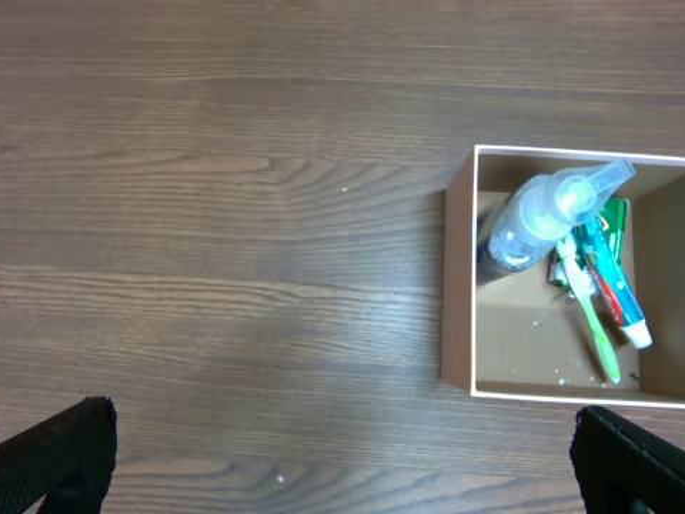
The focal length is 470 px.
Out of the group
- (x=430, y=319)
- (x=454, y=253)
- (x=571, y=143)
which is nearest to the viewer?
(x=454, y=253)

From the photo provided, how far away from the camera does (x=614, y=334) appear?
1.403 feet

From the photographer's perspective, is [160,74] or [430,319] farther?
[160,74]

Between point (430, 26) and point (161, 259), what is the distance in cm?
36.3

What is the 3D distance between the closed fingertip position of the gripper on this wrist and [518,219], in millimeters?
266

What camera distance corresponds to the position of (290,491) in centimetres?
40.5

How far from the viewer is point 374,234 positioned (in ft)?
1.463

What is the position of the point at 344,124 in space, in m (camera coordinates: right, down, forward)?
(0.002, -0.133, 0.466)

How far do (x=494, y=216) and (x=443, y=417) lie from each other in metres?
0.192

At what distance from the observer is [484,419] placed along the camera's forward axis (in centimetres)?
41.4

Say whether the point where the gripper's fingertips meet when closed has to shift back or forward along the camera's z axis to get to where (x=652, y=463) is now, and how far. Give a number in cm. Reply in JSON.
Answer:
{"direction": "back", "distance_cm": 2.4}

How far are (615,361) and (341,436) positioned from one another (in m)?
0.250

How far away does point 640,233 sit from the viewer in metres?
0.432

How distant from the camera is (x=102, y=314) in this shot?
0.434 meters

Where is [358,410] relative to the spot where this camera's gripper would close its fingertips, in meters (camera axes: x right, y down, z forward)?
(0.014, 0.104, 0.322)

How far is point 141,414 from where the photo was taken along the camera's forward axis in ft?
1.369

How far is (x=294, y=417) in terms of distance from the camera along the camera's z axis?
1.365ft

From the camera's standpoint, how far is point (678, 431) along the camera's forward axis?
41.1 centimetres

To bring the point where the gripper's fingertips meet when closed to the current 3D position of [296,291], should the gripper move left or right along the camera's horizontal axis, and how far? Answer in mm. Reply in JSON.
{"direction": "left", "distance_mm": 44}

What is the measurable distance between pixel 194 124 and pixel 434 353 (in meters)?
0.324

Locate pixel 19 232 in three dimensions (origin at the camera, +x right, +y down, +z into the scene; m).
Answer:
(-0.312, -0.024, 0.449)

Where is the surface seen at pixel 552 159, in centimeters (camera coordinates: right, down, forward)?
(16.6, -7.7, 36.1)

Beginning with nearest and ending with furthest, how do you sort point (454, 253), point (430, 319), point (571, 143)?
point (454, 253), point (430, 319), point (571, 143)

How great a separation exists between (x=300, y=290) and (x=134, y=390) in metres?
0.174

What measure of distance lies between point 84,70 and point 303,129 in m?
0.236

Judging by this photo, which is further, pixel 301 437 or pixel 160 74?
pixel 160 74
